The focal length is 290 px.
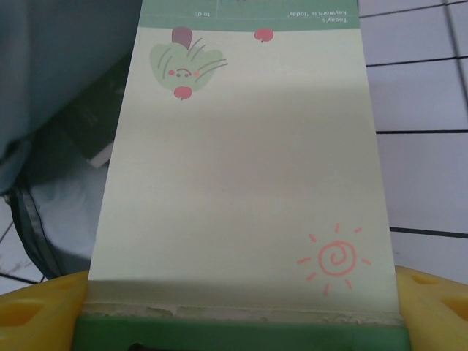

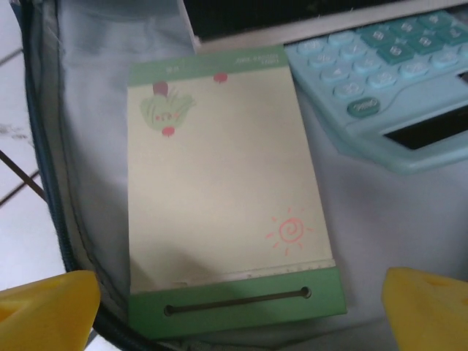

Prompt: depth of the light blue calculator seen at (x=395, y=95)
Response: 156 millimetres

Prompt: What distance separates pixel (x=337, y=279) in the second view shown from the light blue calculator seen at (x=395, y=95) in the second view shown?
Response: 104 millimetres

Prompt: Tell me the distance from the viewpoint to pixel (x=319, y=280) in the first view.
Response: 78 millimetres

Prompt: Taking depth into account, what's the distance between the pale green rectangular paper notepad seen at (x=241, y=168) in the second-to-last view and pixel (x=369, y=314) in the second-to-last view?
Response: 53 millimetres

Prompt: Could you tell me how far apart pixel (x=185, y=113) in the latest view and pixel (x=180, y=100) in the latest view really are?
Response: 9 millimetres

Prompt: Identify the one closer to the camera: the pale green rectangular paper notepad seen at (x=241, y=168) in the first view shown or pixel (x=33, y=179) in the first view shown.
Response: the pale green rectangular paper notepad seen at (x=241, y=168) in the first view shown

